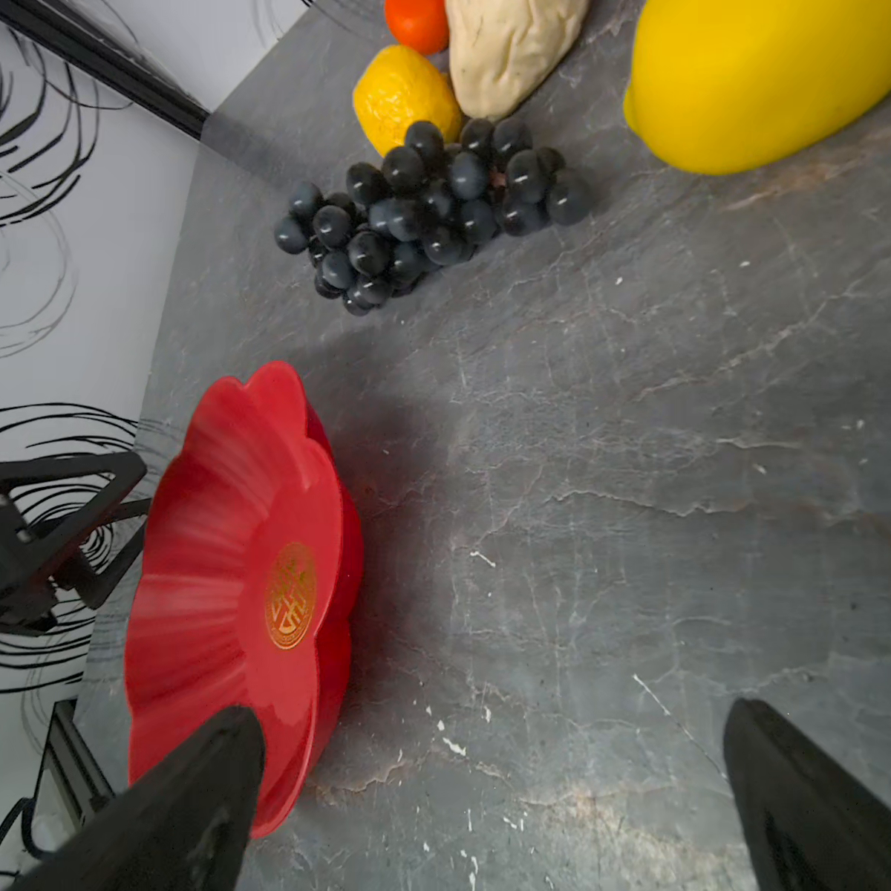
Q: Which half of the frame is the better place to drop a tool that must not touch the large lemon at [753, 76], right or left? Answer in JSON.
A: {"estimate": "left"}
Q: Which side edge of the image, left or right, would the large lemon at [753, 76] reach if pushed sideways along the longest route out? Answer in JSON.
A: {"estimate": "left"}
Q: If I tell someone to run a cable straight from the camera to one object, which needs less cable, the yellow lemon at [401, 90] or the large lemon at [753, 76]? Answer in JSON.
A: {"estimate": "the large lemon"}
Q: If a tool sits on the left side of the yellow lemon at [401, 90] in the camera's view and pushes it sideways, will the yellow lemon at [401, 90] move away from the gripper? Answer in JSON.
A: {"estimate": "no"}
